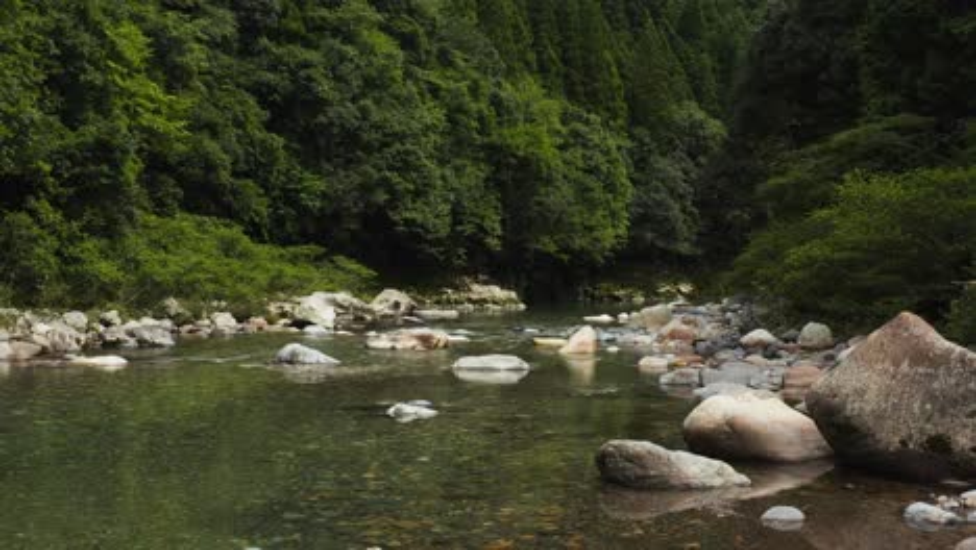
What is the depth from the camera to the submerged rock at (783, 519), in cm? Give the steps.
Opposite edges: (759, 517), (805, 517)
Real size across the line of sight ≈ 32.0 cm
Size in the image = 805 - 759 = 46 px
Focal length ≈ 1080 px
Distance from the camera = focal length × real size / size in the image = 1080 × 32.0 / 46 = 751.3 cm
